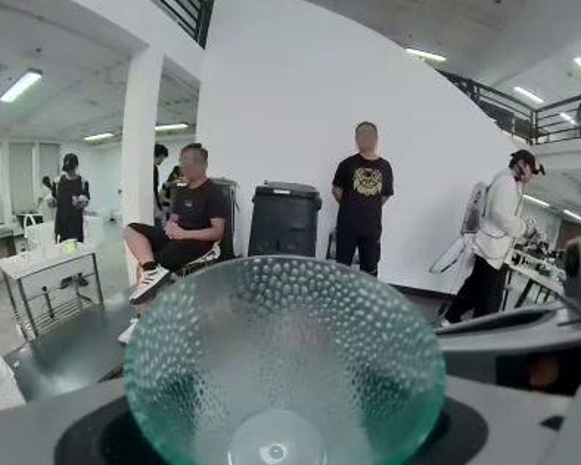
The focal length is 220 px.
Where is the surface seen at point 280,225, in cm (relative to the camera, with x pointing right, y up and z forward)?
(-7.9, 6.3, 186.9)

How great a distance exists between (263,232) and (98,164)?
5.921 m

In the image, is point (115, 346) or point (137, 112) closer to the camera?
point (115, 346)

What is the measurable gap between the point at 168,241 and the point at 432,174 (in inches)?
106.71

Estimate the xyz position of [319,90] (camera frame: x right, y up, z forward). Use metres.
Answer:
(0.338, 1.605, 2.352)

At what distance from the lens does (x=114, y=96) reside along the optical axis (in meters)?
2.936

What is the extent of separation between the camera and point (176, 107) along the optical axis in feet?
12.738

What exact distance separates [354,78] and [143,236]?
263.1 cm

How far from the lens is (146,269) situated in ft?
3.715

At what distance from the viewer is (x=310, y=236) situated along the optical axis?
6.207 feet

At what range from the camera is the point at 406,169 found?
236.1 centimetres

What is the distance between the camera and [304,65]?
2326 millimetres

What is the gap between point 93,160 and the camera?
454.9cm

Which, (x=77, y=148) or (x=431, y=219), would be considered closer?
(x=431, y=219)

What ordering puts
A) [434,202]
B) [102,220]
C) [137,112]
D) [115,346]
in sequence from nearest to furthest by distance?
[115,346]
[137,112]
[434,202]
[102,220]

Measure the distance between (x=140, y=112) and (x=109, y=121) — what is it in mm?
3815

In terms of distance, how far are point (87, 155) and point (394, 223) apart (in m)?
6.867

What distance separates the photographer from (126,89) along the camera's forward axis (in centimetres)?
277.8

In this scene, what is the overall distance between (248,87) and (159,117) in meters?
2.974

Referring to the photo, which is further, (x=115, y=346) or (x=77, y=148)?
(x=77, y=148)

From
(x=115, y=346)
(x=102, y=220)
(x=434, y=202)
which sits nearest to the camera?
(x=115, y=346)

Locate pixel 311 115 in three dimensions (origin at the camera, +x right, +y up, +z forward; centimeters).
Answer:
(24.9, 131.0, 240.2)

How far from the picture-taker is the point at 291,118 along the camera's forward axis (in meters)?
2.433
